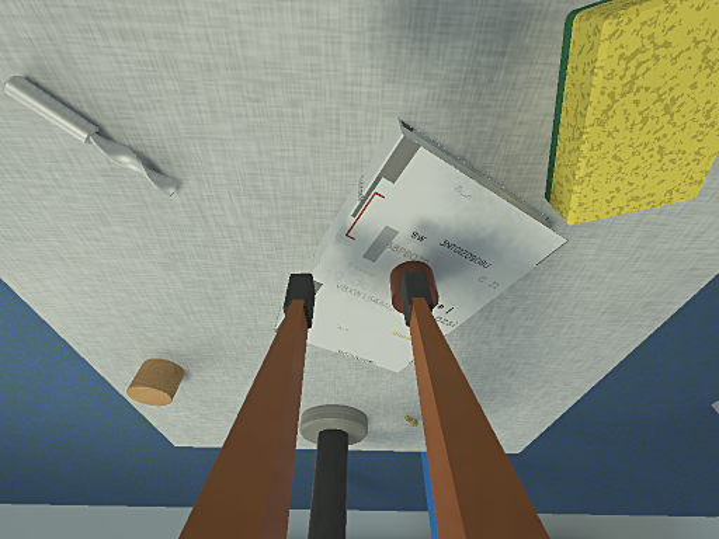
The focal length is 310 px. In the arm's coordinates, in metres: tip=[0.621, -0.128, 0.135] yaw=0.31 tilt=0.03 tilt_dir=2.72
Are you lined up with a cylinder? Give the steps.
Cylinder: at (396, 282)
Spot straight below the gripper: (359, 218)
Offset right in the image ~ 0.023 m
Offset up in the image ~ -0.036 m
Image right, in the arm's axes = (cos(yaw), sin(yaw)) = (cos(0.31), sin(0.31)) = (0.952, 0.305)
Image up, in the arm's axes = (-sin(yaw), cos(yaw)) = (-0.305, 0.952)
Move = offset right * image right + offset up * image up = 0.023 * (0.952, 0.305) + (-0.036) * (-0.305, 0.952) = (0.033, -0.027) m
Goal = tip + move = (0.621, -0.128) + (0.033, -0.027) = (0.654, -0.155) m
Length of the move = sqrt(0.033**2 + (-0.027)**2) = 0.043 m
Lined up (within 0.02 m)? 0.043 >= 0.02, so no
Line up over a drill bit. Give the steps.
Drill bit: at (83, 131)
Spot straight below the gripper: (359, 218)
Offset right in the image ~ -0.141 m
Offset up in the image ~ 0.042 m
Image right, in the arm's axes = (cos(yaw), sin(yaw)) = (cos(0.31), sin(0.31)) = (0.952, 0.305)
Image up, in the arm's axes = (-sin(yaw), cos(yaw)) = (-0.305, 0.952)
Move = offset right * image right + offset up * image up = -0.141 * (0.952, 0.305) + 0.042 * (-0.305, 0.952) = (-0.147, -0.003) m
Goal = tip + move = (0.621, -0.128) + (-0.147, -0.003) = (0.474, -0.131) m
Length of the move = sqrt((-0.147)**2 + (-0.003)**2) = 0.147 m
Already lined up (within 0.02 m)? 0.147 >= 0.02, so no
